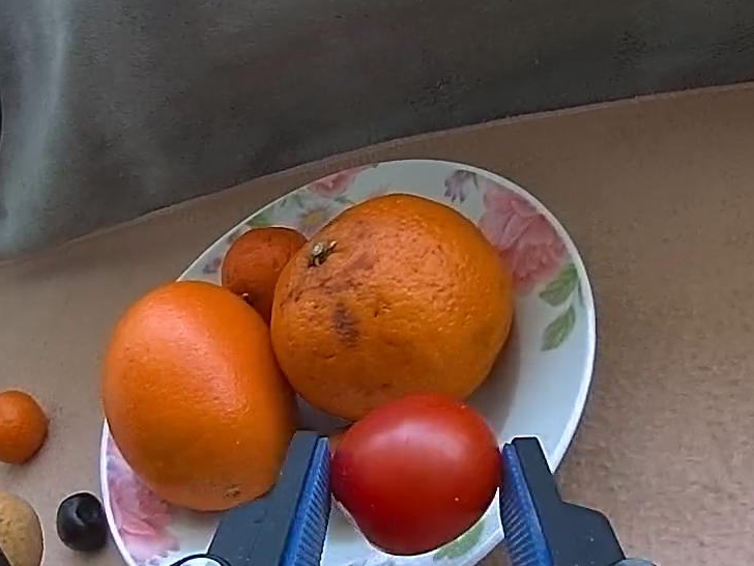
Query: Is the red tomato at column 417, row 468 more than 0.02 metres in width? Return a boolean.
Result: True
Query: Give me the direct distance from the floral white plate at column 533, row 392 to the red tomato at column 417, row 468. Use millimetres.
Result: I'd say 69 millimetres.
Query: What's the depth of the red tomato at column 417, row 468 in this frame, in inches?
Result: Looks like 4 inches.
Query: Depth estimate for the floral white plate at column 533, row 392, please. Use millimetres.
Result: 172 millimetres from the camera.
